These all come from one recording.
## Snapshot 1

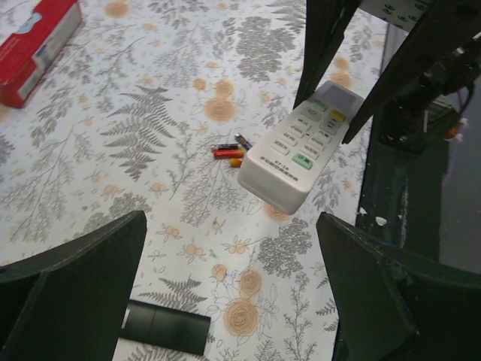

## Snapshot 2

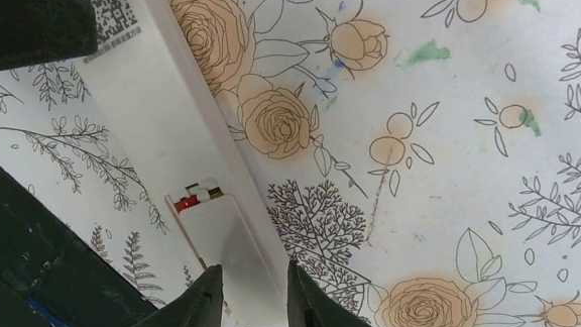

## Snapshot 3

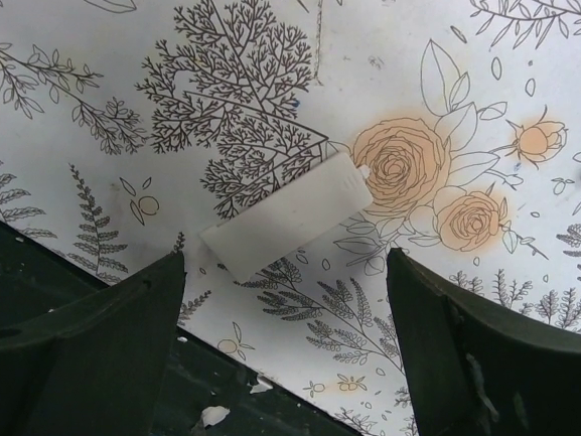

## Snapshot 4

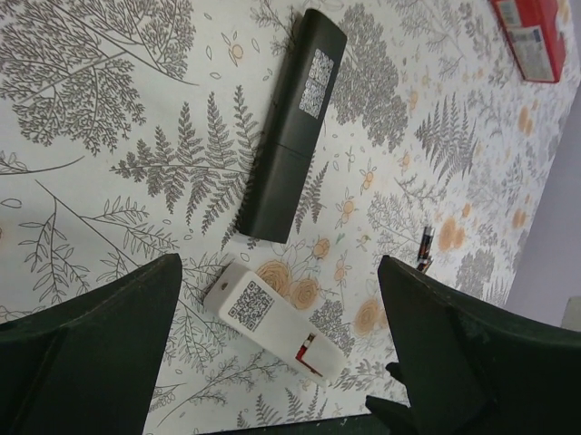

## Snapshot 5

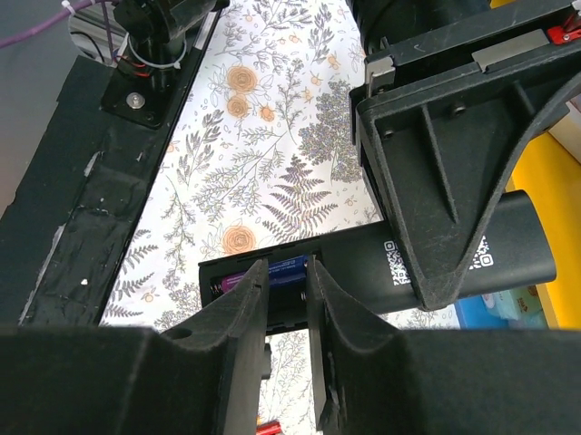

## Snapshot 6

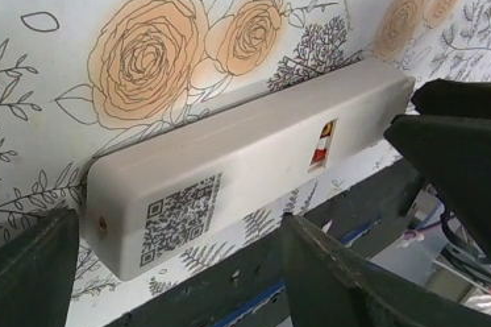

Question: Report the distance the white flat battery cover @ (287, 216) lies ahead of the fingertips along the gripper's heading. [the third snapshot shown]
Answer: 12 mm.

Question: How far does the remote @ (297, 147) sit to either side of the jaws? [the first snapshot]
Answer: Right by 34 mm.

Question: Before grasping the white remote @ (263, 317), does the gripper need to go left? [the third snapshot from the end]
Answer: Yep.

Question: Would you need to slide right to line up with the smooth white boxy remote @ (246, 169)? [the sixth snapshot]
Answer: Yep.

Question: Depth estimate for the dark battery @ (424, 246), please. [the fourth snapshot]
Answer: 407 mm.

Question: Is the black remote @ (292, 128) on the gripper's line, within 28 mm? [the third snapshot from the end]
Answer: Yep.

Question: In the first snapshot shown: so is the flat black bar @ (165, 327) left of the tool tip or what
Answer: Yep.

